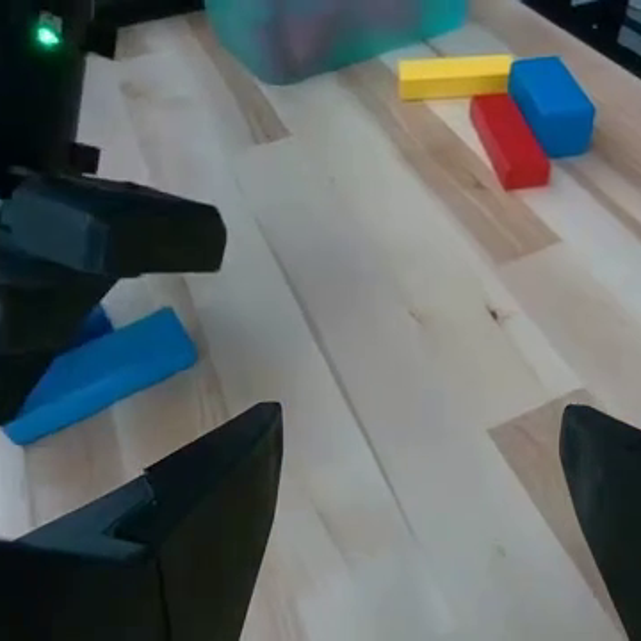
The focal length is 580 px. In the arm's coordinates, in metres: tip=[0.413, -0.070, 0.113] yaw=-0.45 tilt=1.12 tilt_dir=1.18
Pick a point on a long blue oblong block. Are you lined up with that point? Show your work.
Long blue oblong block: pixel (145, 353)
Going straight down, the gripper lands at: (438, 609)
Offset right in the image ≈ -0.110 m
Offset up in the image ≈ 0.092 m
Image right, in the arm's axes = (cos(yaw), sin(yaw)) = (cos(-0.45), sin(-0.45)) = (0.900, -0.435)
Image up, in the arm's axes = (-sin(yaw), cos(yaw)) = (0.435, 0.900)
Move = offset right × image right + offset up × image up = -0.110 × (0.900, -0.435) + 0.092 × (0.435, 0.900) = (-0.059, 0.131) m
New position = tip + move = (0.413, -0.070) + (-0.059, 0.131) = (0.354, 0.061) m
Length of the move = √((-0.059)² + 0.131²) = 0.144 m
Lined up (within 0.02 m)? 0.144 ≥ 0.02, so no
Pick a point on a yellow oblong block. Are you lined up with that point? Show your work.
Yellow oblong block: pixel (433, 77)
Going straight down, the gripper lands at: (438, 609)
Offset right in the image ≈ 0.021 m
Offset up in the image ≈ 0.303 m
Image right, in the arm's axes = (cos(yaw), sin(yaw)) = (cos(-0.45), sin(-0.45)) = (0.900, -0.435)
Image up, in the arm's axes = (-sin(yaw), cos(yaw)) = (0.435, 0.900)
Move = offset right × image right + offset up × image up = 0.021 × (0.900, -0.435) + 0.303 × (0.435, 0.900) = (0.151, 0.264) m
New position = tip + move = (0.413, -0.070) + (0.151, 0.264) = (0.564, 0.194) m
Length of the move = √(0.151² + 0.264²) = 0.304 m
Lined up (within 0.02 m)? 0.304 ≥ 0.02, so no
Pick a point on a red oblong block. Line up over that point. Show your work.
Red oblong block: pixel (520, 162)
Going straight down, the gripper lands at: (438, 609)
Offset right in the image ≈ 0.060 m
Offset up in the image ≈ 0.211 m
Image right, in the arm's axes = (cos(yaw), sin(yaw)) = (cos(-0.45), sin(-0.45)) = (0.900, -0.435)
Image up, in the arm's axes = (-sin(yaw), cos(yaw)) = (0.435, 0.900)
Move = offset right × image right + offset up × image up = 0.060 × (0.900, -0.435) + 0.211 × (0.435, 0.900) = (0.146, 0.164) m
New position = tip + move = (0.413, -0.070) + (0.146, 0.164) = (0.559, 0.094) m
Length of the move = √(0.146² + 0.164²) = 0.220 m
Lined up already (within 0.02 m)? 0.220 ≥ 0.02, so no
